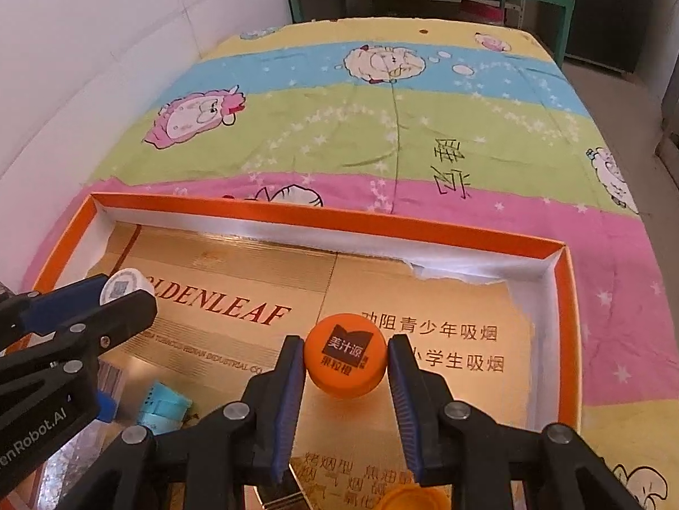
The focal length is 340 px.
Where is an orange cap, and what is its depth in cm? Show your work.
Pixel: (344, 349)
Edge pixels: (345, 313), (345, 398)
Span in the image = 398 - 313 = 85 px
Actual span ≈ 3.0 cm
Distance from the camera = focal length × actual span / span in the image = 340 × 3.0 / 85 = 12.0 cm
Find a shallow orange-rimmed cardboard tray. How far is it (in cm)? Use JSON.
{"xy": [530, 270], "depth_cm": 15.1}
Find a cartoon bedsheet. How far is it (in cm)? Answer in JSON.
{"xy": [443, 121], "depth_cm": 25.0}
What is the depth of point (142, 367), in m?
0.15
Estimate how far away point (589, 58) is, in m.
1.37
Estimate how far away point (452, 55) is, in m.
0.33
